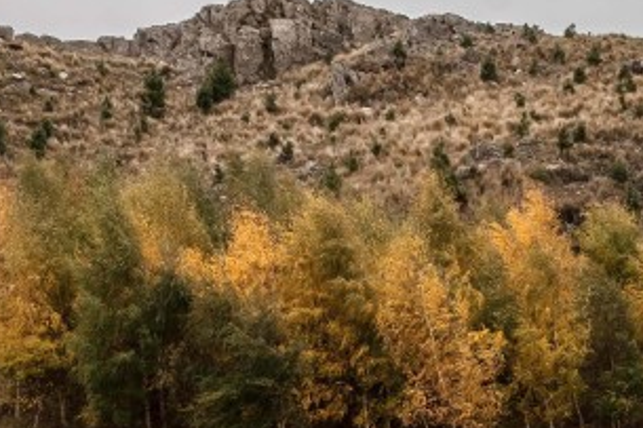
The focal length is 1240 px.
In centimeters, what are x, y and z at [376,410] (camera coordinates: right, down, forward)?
(231, 827, 5206)

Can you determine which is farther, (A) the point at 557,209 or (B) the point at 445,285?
(A) the point at 557,209

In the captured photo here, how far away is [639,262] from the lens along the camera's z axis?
57.4 meters

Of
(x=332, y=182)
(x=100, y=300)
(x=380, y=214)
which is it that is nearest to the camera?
(x=100, y=300)

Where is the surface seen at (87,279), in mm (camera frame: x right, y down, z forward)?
(-9571, 2680, 50868)

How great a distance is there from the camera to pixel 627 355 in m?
54.7

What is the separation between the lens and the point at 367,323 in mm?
52171

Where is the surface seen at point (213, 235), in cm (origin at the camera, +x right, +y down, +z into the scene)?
(-514, 102, 5958)

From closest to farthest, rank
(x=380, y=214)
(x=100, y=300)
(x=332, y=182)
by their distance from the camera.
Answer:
(x=100, y=300)
(x=380, y=214)
(x=332, y=182)

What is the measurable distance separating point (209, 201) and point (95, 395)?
53.1ft

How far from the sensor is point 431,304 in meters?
51.5

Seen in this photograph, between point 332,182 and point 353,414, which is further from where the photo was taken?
point 332,182

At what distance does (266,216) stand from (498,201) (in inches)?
680

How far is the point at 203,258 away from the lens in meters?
54.3

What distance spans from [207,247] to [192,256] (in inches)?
152

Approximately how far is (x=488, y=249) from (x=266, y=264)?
35.9 feet

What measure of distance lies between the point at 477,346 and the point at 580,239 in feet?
37.4

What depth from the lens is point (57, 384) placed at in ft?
177

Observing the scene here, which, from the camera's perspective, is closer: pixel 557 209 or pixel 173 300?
pixel 173 300

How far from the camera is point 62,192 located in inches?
2342

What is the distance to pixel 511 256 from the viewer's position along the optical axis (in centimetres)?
5760

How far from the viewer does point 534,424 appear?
56.9 m

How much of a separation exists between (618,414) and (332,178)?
26437 millimetres
